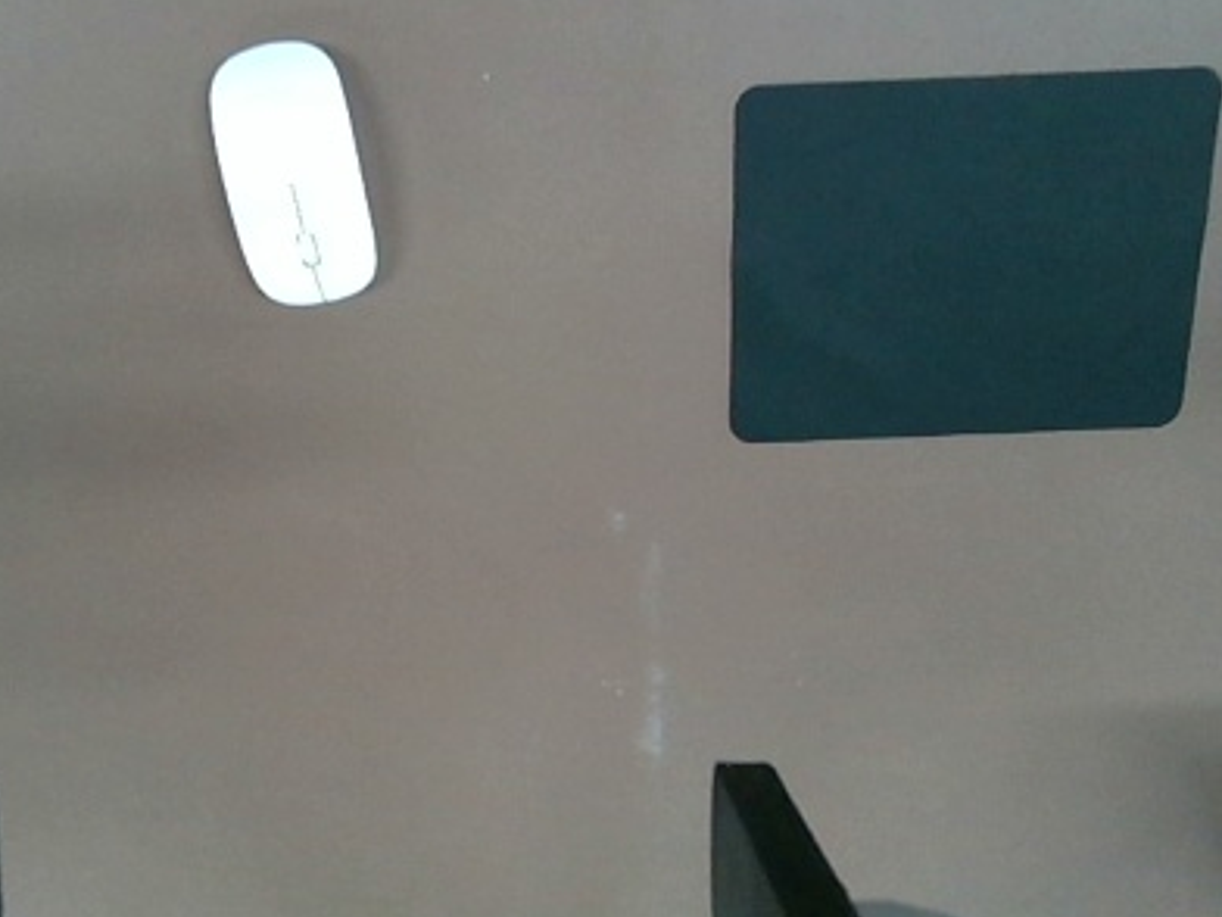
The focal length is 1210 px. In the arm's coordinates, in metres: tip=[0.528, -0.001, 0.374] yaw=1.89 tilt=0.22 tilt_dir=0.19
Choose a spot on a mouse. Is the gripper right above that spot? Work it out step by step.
Mouse: pixel (294, 173)
Spot straight below the gripper: (437, 214)
Offset right in the picture: about -0.060 m
Offset up in the picture: about 0.021 m
Picture right, in the arm's axes = (cos(yaw), sin(yaw)) = (cos(1.89), sin(1.89)) = (-0.314, 0.949)
Picture up, in the arm's axes = (-sin(yaw), cos(yaw)) = (-0.949, -0.314)
Move = offset right * picture right + offset up * picture up = -0.060 * (-0.314, 0.949) + 0.021 * (-0.949, -0.314) = (-0.001, -0.064) m
Goal = tip + move = (0.528, -0.001) + (-0.001, -0.064) = (0.527, -0.065) m
Distance to move = sqrt((-0.001)^2 + (-0.064)^2) = 0.064 m
Lined up (within 0.02 m)? 0.064 >= 0.02, so no
